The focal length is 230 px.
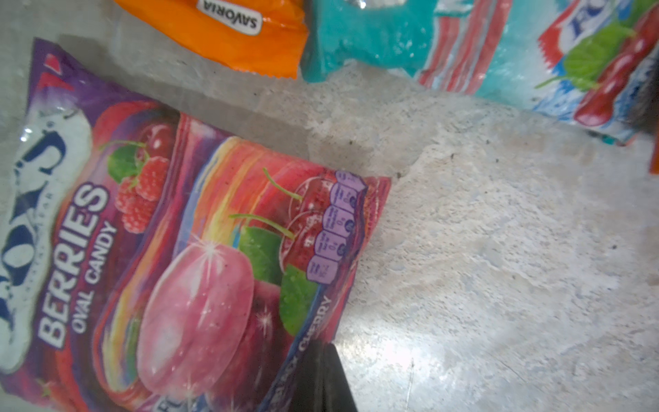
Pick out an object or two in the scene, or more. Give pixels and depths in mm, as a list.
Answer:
- purple packet (171, 250): 79 mm

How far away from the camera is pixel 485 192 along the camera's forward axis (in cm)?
10.8

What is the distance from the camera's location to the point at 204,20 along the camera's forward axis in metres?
0.08

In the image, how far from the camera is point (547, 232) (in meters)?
0.11

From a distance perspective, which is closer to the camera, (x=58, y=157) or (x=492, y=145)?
(x=58, y=157)

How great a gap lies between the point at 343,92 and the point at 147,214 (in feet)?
0.29

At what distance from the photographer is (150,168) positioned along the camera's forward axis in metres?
0.08

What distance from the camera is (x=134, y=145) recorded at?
8.1cm

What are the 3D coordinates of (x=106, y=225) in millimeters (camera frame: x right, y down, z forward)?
(-72, 2, 79)

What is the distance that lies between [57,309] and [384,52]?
0.14m

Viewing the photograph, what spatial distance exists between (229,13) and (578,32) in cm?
11.8

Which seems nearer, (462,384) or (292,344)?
(292,344)

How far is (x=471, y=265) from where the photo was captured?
11.2cm

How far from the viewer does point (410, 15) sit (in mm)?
73

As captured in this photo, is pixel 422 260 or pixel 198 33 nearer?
pixel 198 33

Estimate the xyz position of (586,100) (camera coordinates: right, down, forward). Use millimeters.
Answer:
(100, -42, 86)

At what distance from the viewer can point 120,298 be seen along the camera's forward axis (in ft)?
0.25
